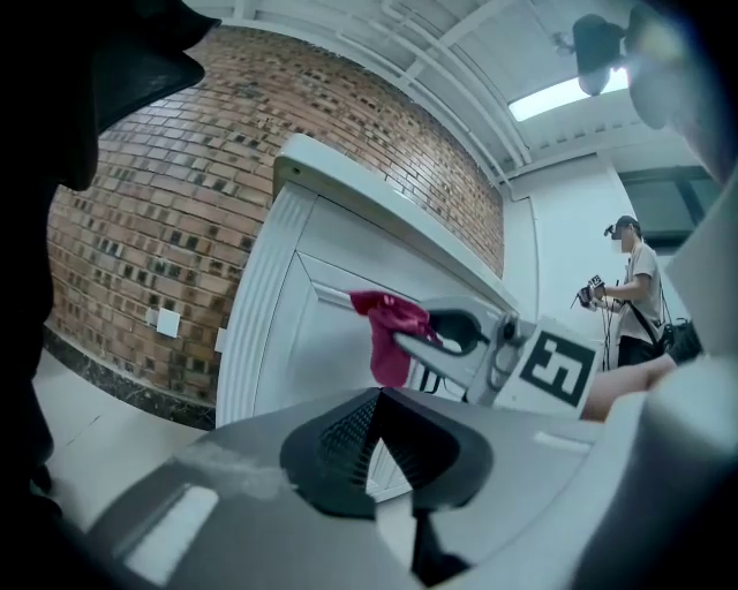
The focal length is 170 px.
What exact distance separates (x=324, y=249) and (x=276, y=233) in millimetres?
67

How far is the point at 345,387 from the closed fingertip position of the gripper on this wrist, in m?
0.171

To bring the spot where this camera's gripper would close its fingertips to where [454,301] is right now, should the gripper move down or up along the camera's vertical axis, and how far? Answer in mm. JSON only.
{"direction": "up", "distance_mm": 49}

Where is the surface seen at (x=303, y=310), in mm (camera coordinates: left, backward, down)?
(90, -218, 17)

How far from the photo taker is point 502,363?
129 mm

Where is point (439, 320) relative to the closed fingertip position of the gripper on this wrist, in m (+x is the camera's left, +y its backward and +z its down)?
(-0.072, -0.090, -0.025)

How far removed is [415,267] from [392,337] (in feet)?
0.558

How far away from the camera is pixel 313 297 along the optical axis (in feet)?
0.737

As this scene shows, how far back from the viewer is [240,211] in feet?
1.706

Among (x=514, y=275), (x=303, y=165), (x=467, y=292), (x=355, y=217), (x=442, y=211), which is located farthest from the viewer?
(x=514, y=275)

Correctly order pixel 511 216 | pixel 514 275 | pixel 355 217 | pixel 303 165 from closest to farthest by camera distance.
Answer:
pixel 303 165, pixel 355 217, pixel 514 275, pixel 511 216

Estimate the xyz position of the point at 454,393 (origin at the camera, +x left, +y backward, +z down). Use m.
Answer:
(-0.210, -0.389, 0.247)

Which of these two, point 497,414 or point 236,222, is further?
point 236,222

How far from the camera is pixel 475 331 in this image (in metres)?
0.171

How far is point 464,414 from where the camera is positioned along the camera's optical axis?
0.217 ft

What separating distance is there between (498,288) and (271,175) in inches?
35.62

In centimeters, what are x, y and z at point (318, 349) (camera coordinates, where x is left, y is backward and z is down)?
(7.4, -23.0, 7.3)

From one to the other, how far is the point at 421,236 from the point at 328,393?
28.8cm

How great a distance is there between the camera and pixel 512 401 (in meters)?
0.098

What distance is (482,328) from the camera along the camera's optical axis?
0.163 m

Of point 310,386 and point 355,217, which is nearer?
point 310,386

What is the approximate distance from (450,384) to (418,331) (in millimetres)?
298

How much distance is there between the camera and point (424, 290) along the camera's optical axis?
328mm

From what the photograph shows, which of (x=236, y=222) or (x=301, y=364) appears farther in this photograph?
(x=236, y=222)

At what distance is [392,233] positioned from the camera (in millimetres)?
285

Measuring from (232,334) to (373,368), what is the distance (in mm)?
175

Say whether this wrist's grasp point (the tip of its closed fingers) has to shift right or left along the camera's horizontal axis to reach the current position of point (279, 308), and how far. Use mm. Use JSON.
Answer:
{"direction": "left", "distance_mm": 124}
